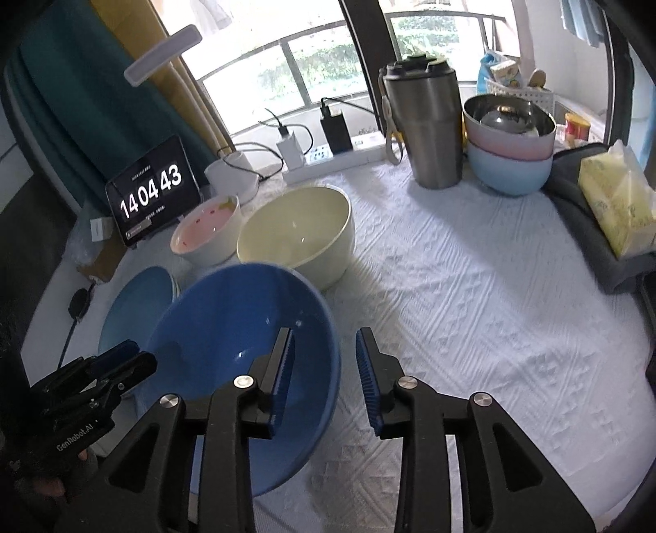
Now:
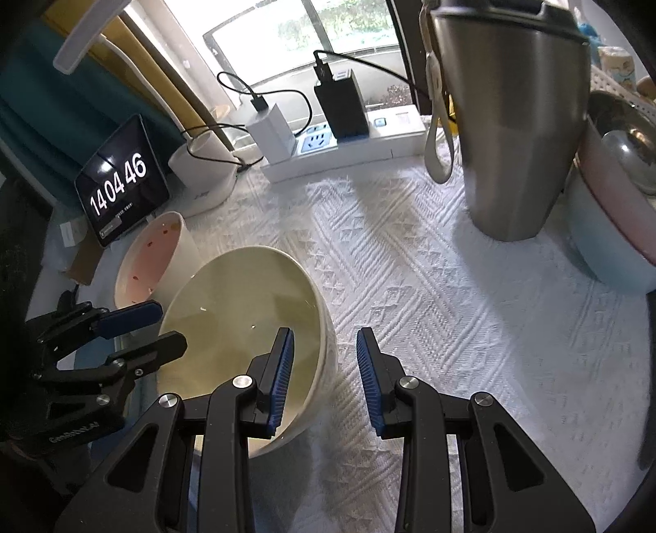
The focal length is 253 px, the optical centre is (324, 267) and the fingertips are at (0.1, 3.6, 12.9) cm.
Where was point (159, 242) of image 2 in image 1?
[207, 220]
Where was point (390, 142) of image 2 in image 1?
[366, 153]
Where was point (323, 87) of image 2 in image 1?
[325, 120]
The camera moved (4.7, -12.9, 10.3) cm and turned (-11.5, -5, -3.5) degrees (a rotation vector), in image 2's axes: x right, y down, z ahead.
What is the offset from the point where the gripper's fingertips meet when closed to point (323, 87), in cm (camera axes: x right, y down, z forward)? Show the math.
Match in image 1: (325, 120)
Lens distortion: too large to triangulate
Estimated depth: about 19.0 cm
Right of the camera: about -0.1 cm
Down from the camera: about -16.6 cm
From the fingertips = (right, down, depth) - fingertips = (-0.1, -16.6, 19.0) - (0.1, 3.6, 12.9) = (-0.2, -20.2, 6.1) cm
Between the fingers? no
